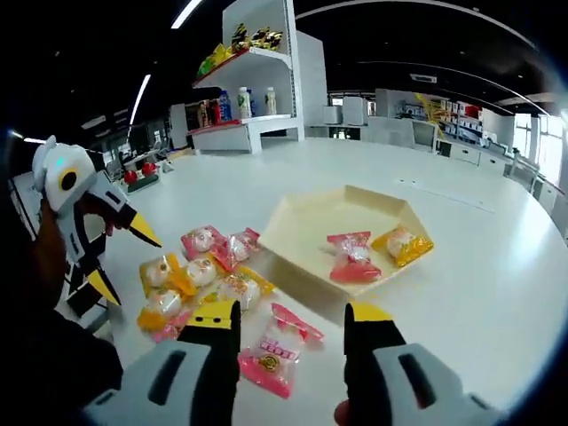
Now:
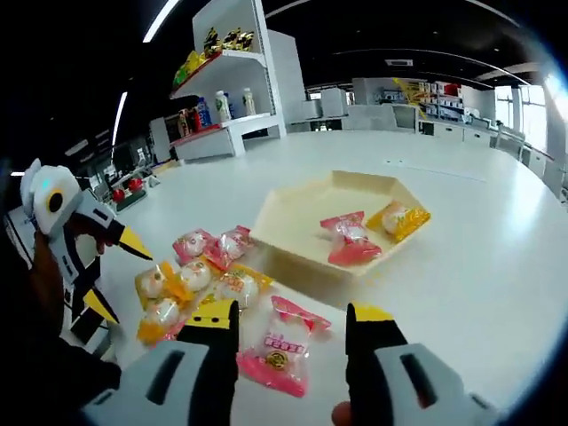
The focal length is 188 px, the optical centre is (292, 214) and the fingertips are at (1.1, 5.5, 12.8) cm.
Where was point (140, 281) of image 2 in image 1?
[145, 270]
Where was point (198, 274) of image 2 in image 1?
[204, 271]
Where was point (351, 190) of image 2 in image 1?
[362, 207]
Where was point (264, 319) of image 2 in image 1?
[261, 323]
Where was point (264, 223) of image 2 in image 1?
[273, 231]
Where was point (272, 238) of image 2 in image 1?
[279, 247]
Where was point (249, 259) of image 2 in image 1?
[255, 263]
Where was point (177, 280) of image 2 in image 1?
[184, 274]
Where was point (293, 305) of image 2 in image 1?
[291, 313]
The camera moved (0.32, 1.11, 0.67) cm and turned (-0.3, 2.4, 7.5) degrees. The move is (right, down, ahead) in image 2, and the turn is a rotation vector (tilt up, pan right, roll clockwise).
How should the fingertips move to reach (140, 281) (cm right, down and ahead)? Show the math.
Same point in image 1: (145, 270)
Lens distortion: large, but it has little effect on this depth
Without the rotation = (145, 270) rotated by (0.3, -2.4, -7.5) degrees = (141, 291)
Disparity in y = 291 - 281 = 10 px
Pixels from centre = 291 - 214 = 77 px
Depth = (focal length * move down - pixels from centre * move ahead) / disparity = (188 * 1.11 - 77 * 0.67) / 10 = (208.68 - 51.59) / 10 = 157.09 / 10 = 15.7 cm
Right of the camera ~ -18.0 cm
Down from the camera ~ 8.1 cm
From the fingertips = (right, down, depth) - fingertips = (-18.0, 8.1, 15.7) - (1.1, 5.5, 12.8) = (-19.1, 2.6, 2.9) cm
Between the fingers? no
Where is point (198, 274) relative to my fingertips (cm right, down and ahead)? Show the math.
Same point in image 1: (204, 271)
Lens distortion: too large to triangulate
Estimated depth ~ 16.6 cm
Right of the camera ~ -9.5 cm
Down from the camera ~ 6.2 cm
From the fingertips = (right, down, depth) - fingertips = (-9.5, 6.2, 16.6) - (1.1, 5.5, 12.8) = (-10.6, 0.7, 3.8) cm
Between the fingers? no
